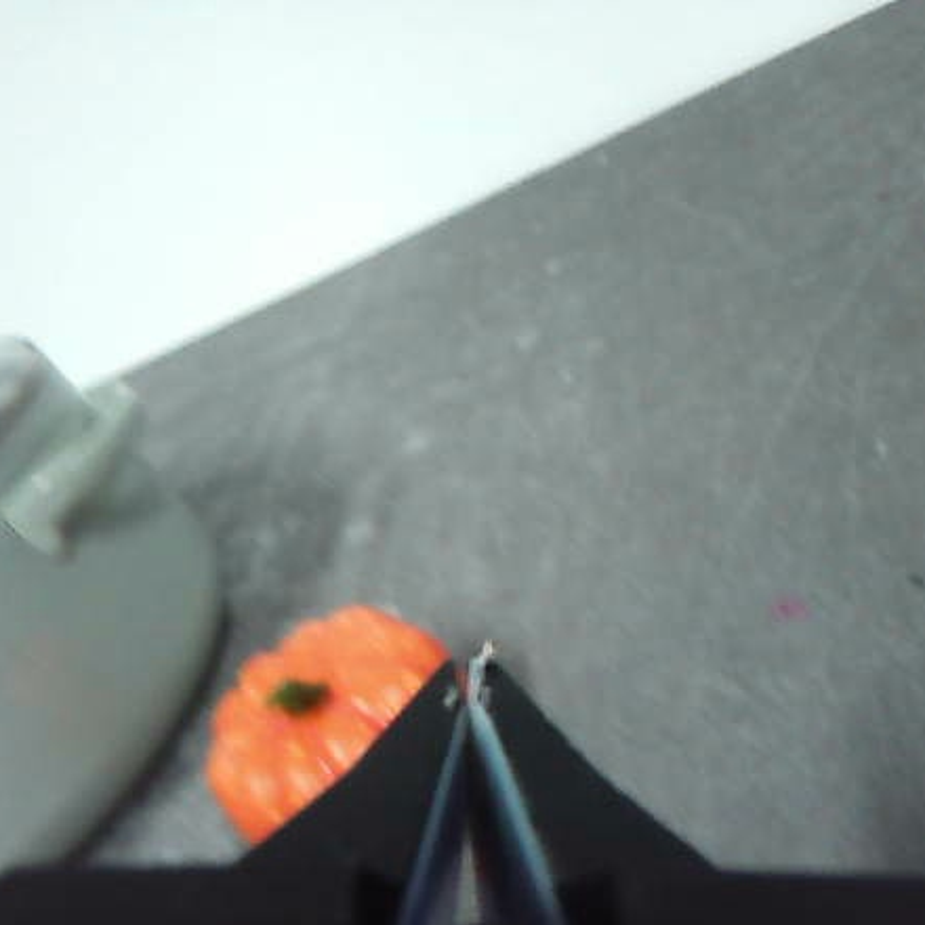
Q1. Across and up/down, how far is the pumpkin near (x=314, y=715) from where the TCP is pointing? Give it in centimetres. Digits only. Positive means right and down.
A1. -4.5, +8.6

